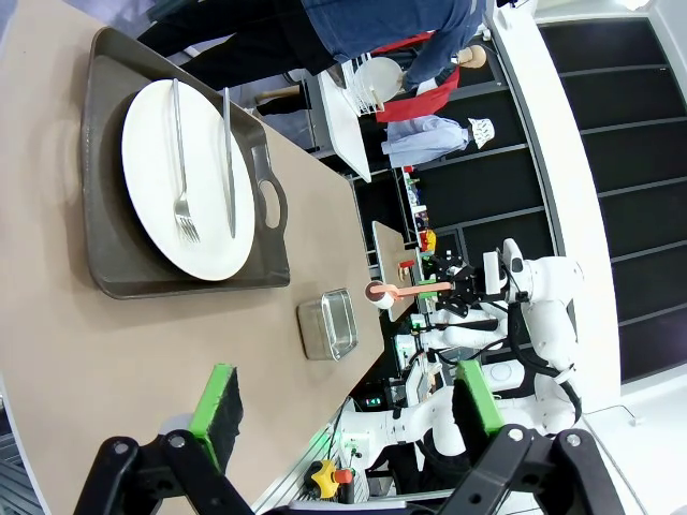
> which is deeper point (644, 131) or point (212, 250)
I'd go with point (644, 131).
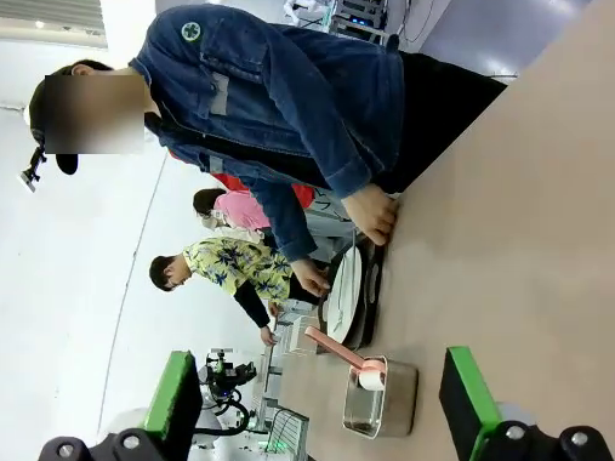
> which is deeper point (326, 104) or point (443, 17)
I'd go with point (443, 17).
